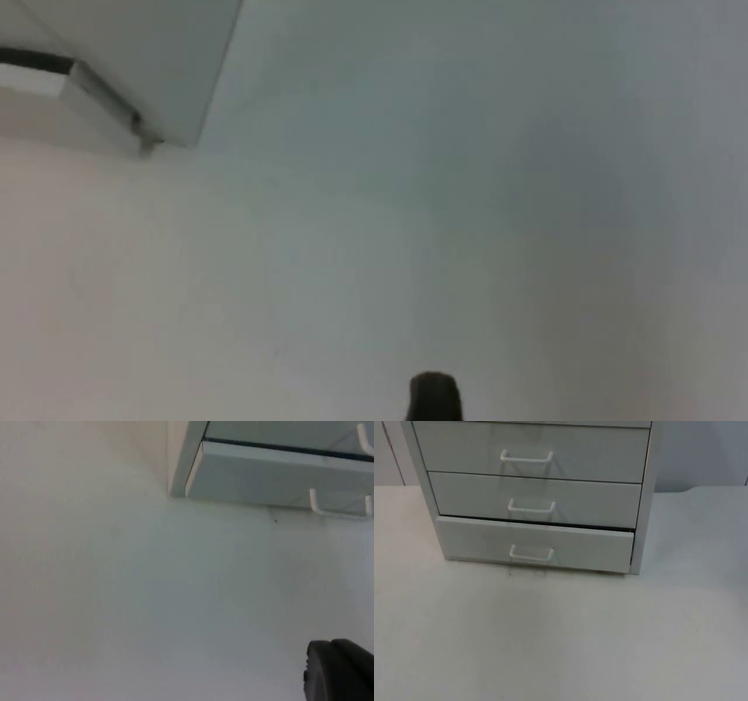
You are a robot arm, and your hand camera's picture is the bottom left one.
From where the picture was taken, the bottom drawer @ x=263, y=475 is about 0.36 m away.
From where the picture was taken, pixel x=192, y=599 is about 0.37 m away.
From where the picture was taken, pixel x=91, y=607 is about 0.35 m away.
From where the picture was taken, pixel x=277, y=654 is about 0.37 m away.
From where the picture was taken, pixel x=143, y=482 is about 0.40 m away.
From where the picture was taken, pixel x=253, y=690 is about 0.35 m away.
